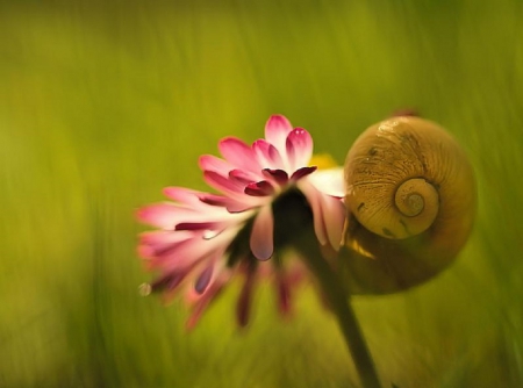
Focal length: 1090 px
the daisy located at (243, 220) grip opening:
2.4 cm
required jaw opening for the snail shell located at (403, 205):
1.8 cm
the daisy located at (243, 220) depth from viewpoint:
11.2 cm
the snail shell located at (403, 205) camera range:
10.7 cm
